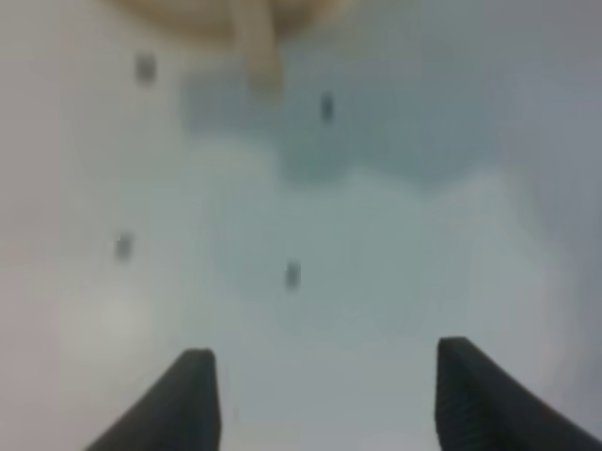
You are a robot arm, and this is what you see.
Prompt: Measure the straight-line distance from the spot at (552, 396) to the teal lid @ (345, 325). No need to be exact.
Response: not in this picture

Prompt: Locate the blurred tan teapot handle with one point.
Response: (256, 42)

